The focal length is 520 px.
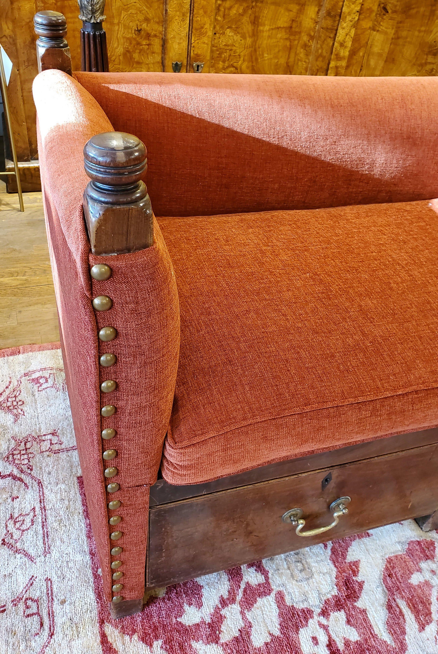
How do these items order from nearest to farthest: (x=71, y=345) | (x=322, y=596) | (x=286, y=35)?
(x=71, y=345)
(x=322, y=596)
(x=286, y=35)

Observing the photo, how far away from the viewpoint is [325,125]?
1.16 m

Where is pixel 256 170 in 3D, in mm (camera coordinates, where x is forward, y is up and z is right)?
(1144, 344, 82)

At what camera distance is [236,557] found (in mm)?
913

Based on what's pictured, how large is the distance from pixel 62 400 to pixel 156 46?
1482 millimetres

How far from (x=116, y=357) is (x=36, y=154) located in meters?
1.77

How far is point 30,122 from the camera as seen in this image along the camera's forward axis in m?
2.00

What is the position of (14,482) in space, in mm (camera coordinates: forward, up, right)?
(1081, -323, -424)

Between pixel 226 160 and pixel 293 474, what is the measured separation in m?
0.66

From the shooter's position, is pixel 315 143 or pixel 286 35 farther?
pixel 286 35

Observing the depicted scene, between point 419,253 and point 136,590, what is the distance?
2.64ft

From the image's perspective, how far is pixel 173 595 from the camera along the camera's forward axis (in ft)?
3.10

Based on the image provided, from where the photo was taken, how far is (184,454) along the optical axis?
2.24 feet

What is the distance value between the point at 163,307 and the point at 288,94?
796 mm

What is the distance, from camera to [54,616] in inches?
35.0

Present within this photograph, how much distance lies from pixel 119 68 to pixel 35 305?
1086 millimetres

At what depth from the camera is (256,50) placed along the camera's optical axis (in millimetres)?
2148

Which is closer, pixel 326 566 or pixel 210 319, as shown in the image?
pixel 210 319

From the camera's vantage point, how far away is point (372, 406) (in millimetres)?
763

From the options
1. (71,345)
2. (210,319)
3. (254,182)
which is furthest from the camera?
(254,182)

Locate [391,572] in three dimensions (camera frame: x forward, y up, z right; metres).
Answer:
(1.01, -0.48, 0.34)

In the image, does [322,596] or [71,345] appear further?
[322,596]

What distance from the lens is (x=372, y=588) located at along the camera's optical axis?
3.22 feet
